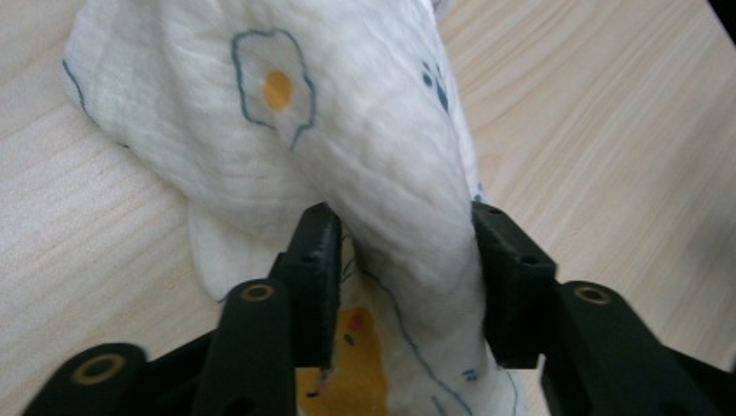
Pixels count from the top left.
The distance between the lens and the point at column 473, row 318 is 76 mm.
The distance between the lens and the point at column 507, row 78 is 185 mm.
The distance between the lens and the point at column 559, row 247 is 182 mm.
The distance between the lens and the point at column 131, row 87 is 108 mm.
